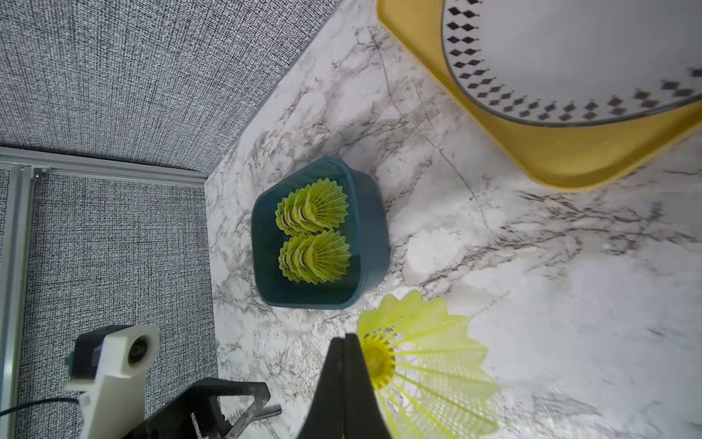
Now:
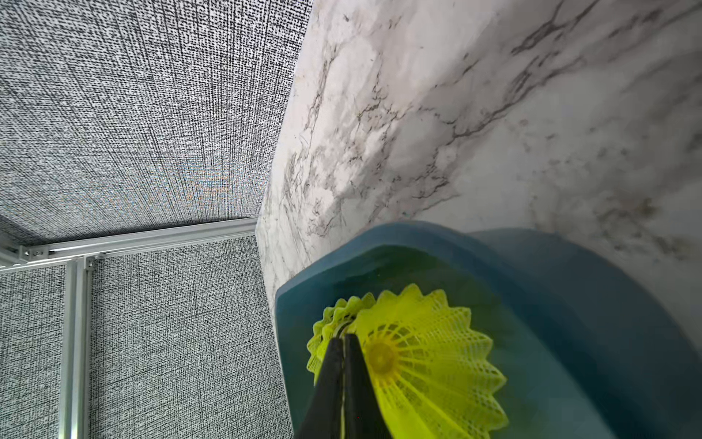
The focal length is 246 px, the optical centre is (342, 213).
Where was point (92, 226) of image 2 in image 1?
[46, 141]
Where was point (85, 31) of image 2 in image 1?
[151, 17]
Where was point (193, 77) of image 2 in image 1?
[207, 62]
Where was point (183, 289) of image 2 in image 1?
[128, 219]
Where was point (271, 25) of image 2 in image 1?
[270, 53]
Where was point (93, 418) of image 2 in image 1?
[28, 310]
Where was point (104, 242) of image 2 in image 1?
[54, 159]
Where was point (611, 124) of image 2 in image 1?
[373, 150]
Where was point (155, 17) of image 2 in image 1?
[201, 25]
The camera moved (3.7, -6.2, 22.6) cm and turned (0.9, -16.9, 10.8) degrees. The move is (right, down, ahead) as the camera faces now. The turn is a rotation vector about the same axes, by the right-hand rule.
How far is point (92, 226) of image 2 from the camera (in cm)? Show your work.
Same point in image 1: (46, 141)
Lens distortion: small
Without the rotation = (46, 141) rotated by (-0.9, 16.9, -10.8) degrees = (175, 199)
Parallax in x = 175 - 92 = 83 px
Pixels from centre = 175 - 342 = -167 px
Depth = (focal length × move right - pixels from centre × move ahead) / parallax = (246 × 3.7 - (-167) × 22.6) / 83 = (910.2 - (-3774.2)) / 83 = 4684.4 / 83 = 56.4 cm
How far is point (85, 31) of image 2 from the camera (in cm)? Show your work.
Same point in image 1: (151, 17)
Lens distortion: small, but non-square pixels can throw off triangulation
Depth ≈ 24.9 cm
